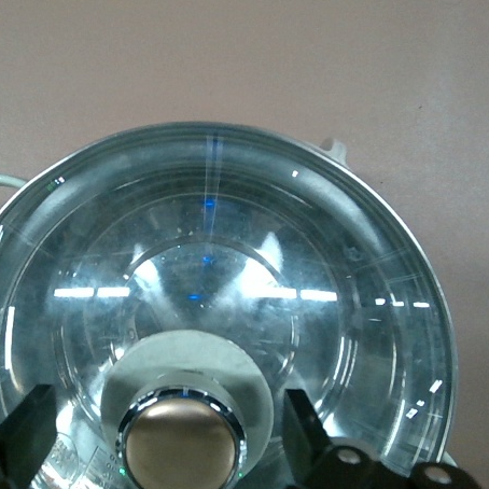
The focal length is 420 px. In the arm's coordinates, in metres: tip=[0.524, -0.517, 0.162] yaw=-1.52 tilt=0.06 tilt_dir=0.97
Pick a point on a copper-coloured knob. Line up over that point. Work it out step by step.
Copper-coloured knob: pixel (179, 450)
Going straight down, the gripper lands at: (169, 413)
Offset right in the picture ≈ 0.006 m
Offset up in the picture ≈ 0.000 m
Picture right, in the arm's axes = (cos(yaw), sin(yaw)) = (cos(-1.52), sin(-1.52)) = (0.051, -0.999)
Picture up, in the arm's axes = (-sin(yaw), cos(yaw)) = (0.999, 0.051)
Move = offset right * picture right + offset up * picture up = 0.006 * (0.051, -0.999) + 0.000 * (0.999, 0.051) = (0.000, -0.006) m
New position = tip + move = (0.524, -0.517) + (0.000, -0.006) = (0.524, -0.523) m
Length of the move = sqrt(0.000^2 + (-0.006)^2) = 0.006 m
Lined up already (within 0.02 m)? 0.006 < 0.02, so yes
